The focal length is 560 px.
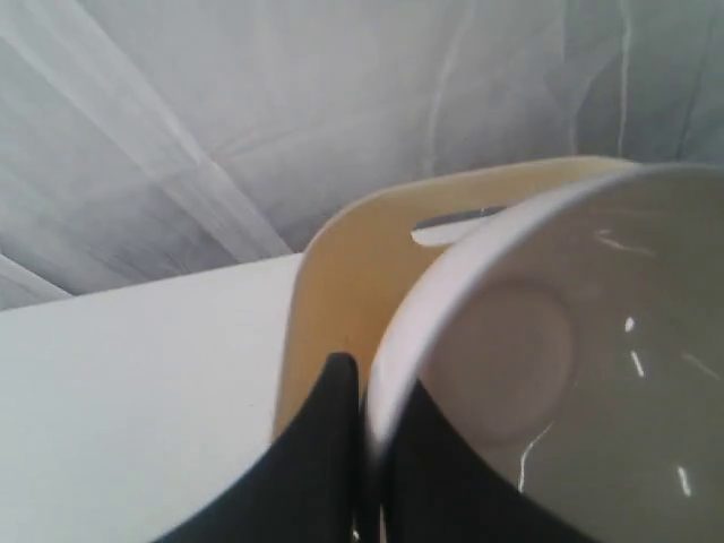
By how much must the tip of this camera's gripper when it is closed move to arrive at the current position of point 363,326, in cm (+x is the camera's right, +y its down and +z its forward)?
(0.0, 1.3, 19.3)

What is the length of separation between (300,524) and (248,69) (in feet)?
1.203

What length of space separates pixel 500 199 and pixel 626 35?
189 mm

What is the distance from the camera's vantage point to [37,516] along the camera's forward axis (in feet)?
1.287

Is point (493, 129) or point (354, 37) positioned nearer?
point (354, 37)

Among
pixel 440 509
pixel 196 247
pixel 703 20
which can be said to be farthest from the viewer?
pixel 196 247

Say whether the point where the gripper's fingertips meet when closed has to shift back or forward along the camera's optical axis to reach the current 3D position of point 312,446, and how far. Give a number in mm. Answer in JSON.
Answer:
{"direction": "back", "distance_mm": 39}

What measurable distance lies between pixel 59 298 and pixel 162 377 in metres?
0.279

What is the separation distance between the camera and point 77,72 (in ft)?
1.273

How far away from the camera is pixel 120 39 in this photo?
0.367 meters

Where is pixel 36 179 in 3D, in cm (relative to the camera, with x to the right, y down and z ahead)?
(-27.3, -5.7, 47.5)

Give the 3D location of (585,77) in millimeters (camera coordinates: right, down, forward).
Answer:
(158, -119, 395)

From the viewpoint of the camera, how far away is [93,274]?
59.7 centimetres

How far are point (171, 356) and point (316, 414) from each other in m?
0.376

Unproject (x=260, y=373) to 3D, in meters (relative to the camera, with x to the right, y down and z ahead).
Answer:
(-0.072, 0.092, 0.403)

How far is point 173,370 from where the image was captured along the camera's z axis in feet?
1.399

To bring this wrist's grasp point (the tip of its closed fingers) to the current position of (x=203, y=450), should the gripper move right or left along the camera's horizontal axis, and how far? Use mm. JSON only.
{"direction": "left", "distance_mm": 109}

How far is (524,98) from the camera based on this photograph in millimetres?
410

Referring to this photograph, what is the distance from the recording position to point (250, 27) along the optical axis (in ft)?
1.185

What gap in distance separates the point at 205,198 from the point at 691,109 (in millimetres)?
400

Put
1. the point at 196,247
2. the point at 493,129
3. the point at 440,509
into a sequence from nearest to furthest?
the point at 440,509, the point at 493,129, the point at 196,247

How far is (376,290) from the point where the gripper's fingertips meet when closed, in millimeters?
197

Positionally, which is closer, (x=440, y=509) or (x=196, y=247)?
(x=440, y=509)

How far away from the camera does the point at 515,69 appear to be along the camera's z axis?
0.389 m

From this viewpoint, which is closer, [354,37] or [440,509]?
[440,509]

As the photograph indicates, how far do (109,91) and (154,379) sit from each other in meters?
0.215

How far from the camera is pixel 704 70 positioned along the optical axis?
0.395 meters
